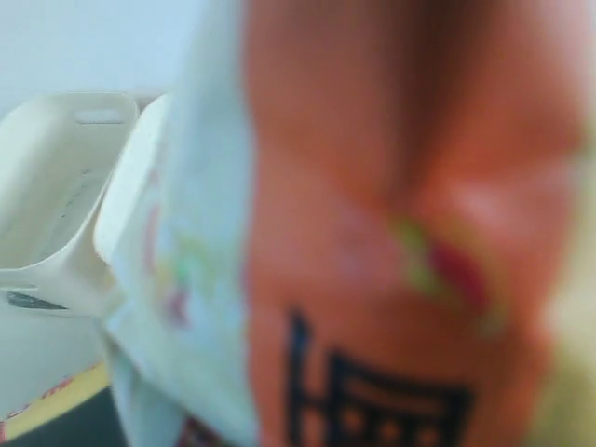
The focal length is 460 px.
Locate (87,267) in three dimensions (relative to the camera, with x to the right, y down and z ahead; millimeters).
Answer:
(-212, 64, 468)

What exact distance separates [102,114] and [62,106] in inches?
2.05

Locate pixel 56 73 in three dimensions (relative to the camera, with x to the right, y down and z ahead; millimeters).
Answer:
(-295, -161, 571)

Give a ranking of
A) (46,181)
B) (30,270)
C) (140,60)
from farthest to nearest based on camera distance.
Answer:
(46,181), (140,60), (30,270)

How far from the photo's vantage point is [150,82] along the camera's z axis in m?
0.565

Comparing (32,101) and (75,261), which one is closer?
(75,261)

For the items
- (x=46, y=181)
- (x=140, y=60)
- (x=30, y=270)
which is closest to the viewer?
(x=30, y=270)

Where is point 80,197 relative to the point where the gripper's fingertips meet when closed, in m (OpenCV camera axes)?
(-0.309, -0.041, 0.544)

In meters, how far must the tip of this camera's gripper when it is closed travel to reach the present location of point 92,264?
0.410

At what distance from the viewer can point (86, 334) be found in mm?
542

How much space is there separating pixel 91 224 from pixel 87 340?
166mm

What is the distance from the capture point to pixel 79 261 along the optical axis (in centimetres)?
45.4

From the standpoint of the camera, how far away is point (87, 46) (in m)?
0.530

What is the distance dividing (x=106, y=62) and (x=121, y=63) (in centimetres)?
1.8

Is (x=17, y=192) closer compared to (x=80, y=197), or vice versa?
(x=17, y=192)

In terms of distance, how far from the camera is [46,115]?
607 millimetres

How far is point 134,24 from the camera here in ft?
1.636

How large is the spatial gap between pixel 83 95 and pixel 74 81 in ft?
0.063

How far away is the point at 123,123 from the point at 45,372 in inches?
12.35

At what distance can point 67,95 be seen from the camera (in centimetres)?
59.1

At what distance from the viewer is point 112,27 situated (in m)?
0.505

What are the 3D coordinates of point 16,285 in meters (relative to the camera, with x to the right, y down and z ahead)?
(-0.287, 0.083, 0.475)

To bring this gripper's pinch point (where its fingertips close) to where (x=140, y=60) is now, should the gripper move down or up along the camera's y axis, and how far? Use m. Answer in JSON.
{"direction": "up", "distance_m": 0.200}

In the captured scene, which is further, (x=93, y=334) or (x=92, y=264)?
(x=93, y=334)

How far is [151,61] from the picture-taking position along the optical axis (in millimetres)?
539

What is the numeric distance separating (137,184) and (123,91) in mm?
146
